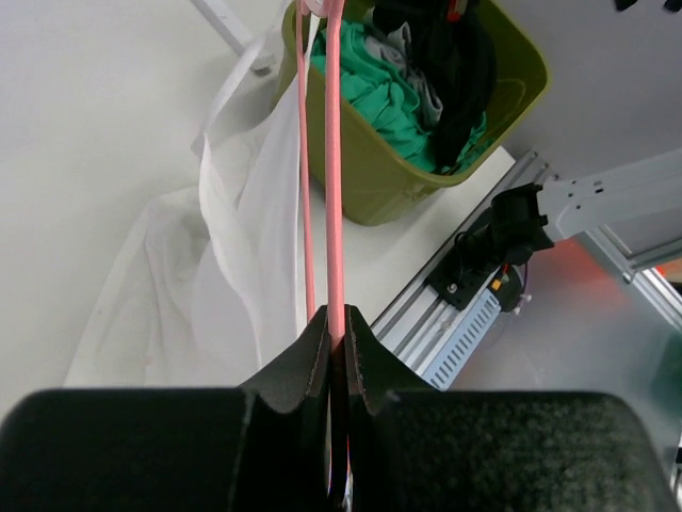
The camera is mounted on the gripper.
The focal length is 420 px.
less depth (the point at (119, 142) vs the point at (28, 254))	The point at (28, 254).
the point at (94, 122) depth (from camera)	48.9 cm.
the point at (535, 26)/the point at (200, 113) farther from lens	The point at (535, 26).
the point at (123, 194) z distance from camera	47.3 cm.
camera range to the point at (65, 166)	45.8 cm.
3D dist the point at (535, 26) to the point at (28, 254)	78.8 cm.
